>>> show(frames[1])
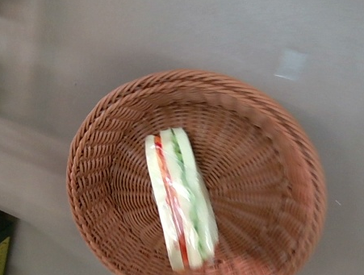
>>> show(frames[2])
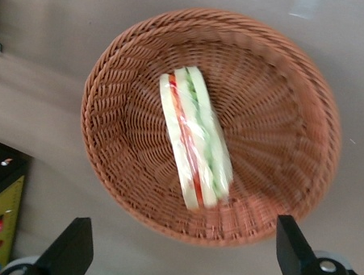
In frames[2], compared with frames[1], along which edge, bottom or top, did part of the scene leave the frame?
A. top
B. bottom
A

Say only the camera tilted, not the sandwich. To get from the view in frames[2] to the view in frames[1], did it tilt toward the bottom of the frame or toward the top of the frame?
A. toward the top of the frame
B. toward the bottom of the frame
A

